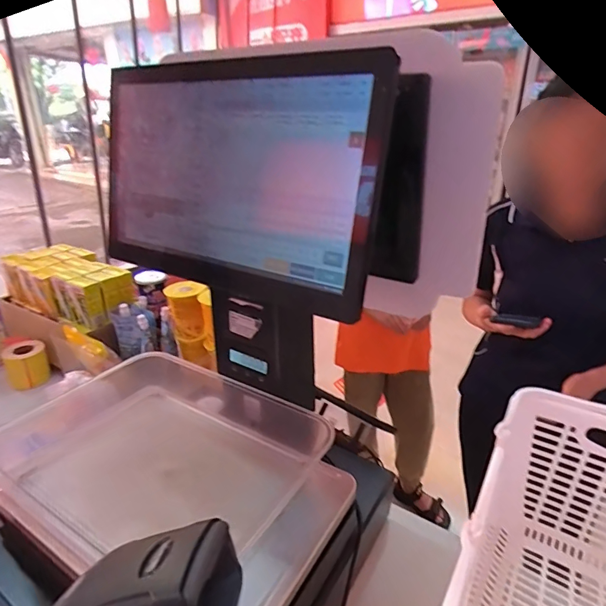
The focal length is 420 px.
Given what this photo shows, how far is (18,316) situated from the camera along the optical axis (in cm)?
106.5

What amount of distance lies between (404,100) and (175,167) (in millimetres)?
266

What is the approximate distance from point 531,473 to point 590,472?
0.074 metres

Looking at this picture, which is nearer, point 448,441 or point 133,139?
point 133,139

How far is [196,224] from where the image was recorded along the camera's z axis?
0.492 meters

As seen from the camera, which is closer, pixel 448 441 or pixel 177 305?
pixel 177 305

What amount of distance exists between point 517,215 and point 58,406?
3.087 ft

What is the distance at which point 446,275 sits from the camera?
52.5 cm

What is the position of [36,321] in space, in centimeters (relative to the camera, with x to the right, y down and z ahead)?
(-64.0, 4.5, 101.8)

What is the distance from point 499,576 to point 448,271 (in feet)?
1.409

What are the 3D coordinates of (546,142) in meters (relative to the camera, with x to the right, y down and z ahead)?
(0.446, -0.294, 0.776)

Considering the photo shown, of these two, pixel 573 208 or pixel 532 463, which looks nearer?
pixel 532 463

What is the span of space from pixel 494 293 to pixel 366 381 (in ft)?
1.628

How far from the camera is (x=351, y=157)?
1.226ft

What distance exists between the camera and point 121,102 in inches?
19.67

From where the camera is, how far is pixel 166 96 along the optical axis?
469mm

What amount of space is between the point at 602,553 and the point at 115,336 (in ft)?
3.215

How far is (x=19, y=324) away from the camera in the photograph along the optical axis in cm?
105.8

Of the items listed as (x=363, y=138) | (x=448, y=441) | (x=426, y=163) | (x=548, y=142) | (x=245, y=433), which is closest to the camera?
(x=363, y=138)

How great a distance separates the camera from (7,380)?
918 mm

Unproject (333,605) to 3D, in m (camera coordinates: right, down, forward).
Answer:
(0.035, 0.349, 0.489)

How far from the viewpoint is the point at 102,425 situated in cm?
61.0

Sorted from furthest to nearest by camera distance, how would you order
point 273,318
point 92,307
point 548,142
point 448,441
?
point 448,441 → point 92,307 → point 548,142 → point 273,318
